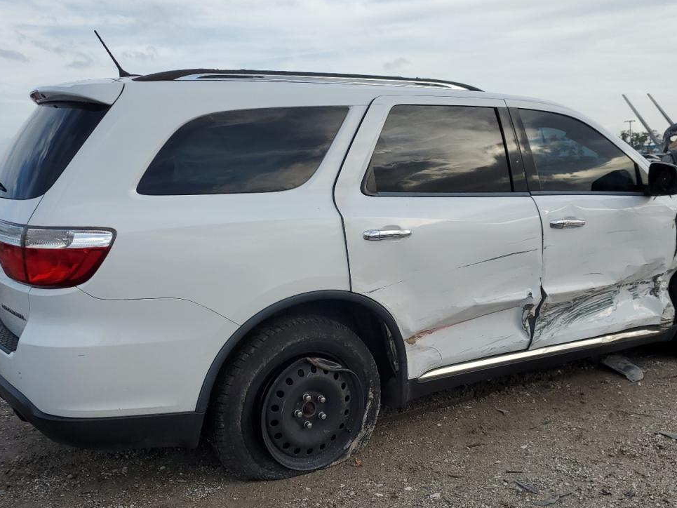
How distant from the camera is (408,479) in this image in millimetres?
3406

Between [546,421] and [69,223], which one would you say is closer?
[69,223]

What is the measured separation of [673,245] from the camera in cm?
444

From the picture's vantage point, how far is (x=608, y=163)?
169 inches

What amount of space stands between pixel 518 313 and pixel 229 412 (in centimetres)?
162

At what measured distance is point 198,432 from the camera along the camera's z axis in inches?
123

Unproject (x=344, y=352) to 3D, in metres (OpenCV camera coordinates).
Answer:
(0.03, 0.45, 3.36)

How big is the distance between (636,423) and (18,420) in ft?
11.3

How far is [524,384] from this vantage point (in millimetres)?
4603

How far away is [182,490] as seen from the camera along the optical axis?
3406 millimetres

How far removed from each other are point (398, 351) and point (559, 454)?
3.15ft

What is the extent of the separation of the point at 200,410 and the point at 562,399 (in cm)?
229

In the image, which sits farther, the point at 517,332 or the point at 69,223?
the point at 517,332

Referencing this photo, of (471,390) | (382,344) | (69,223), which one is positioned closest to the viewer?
(69,223)

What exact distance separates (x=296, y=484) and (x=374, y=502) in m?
0.39

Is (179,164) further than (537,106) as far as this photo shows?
No

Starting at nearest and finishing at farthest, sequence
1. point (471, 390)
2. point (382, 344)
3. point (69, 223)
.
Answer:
point (69, 223) < point (382, 344) < point (471, 390)

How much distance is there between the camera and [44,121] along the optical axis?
133 inches

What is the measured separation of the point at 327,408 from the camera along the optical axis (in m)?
3.38

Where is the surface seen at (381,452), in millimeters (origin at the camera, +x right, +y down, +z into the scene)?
(215, 998, 3708)

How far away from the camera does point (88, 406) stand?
289 centimetres

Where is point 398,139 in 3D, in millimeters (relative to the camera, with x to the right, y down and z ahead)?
(291, -551, 3592)

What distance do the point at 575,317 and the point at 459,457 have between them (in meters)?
1.08
